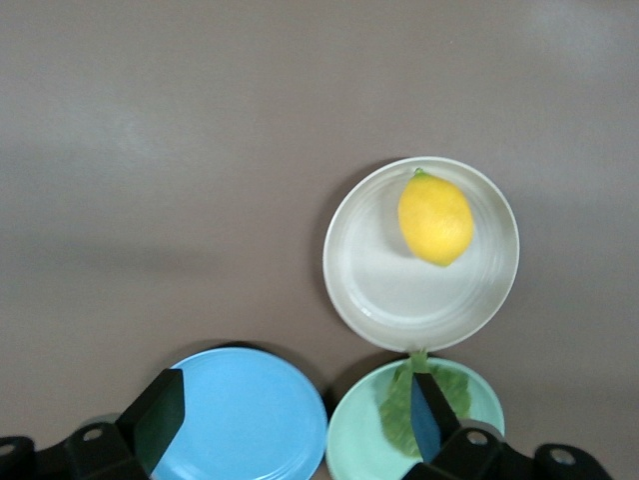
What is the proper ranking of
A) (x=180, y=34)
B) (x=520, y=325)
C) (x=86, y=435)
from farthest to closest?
(x=520, y=325)
(x=180, y=34)
(x=86, y=435)

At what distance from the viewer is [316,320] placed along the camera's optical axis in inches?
16.32

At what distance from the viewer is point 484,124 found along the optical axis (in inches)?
15.24

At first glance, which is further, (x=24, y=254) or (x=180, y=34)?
(x=24, y=254)

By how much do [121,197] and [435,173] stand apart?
0.310 m

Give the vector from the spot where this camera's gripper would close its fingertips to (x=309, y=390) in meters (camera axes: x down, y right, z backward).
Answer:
(0.091, -0.004, -0.241)

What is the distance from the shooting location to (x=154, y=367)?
41.3cm

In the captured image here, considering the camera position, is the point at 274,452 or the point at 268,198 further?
the point at 274,452

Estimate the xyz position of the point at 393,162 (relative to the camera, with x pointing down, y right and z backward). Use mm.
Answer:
(-77, 67, -365)

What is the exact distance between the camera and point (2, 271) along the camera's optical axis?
1.264ft

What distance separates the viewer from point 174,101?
36.6 cm

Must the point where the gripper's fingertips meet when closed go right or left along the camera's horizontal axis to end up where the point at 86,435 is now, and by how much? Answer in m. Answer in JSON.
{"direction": "left", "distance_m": 0.053}

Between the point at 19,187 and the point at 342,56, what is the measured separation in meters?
0.337

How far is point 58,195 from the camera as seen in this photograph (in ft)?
1.230

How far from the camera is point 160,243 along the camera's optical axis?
39.0cm

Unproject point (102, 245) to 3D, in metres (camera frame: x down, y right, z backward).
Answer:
(0.001, -0.221, -0.386)

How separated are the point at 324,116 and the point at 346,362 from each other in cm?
26.0

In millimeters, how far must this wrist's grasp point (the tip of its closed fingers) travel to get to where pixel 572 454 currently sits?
100

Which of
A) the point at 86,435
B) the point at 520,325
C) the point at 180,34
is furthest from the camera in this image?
the point at 520,325

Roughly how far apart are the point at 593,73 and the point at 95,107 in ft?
1.600

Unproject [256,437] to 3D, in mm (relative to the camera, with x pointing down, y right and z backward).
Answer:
(214, -74, -428)

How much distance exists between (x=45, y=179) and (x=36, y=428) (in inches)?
10.65

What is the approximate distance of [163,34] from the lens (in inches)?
13.93

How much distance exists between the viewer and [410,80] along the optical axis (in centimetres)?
37.5

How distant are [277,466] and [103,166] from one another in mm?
369

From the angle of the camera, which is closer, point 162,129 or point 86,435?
point 86,435

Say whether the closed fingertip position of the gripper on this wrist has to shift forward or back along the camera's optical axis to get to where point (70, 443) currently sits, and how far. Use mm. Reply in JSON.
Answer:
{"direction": "back", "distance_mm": 64}
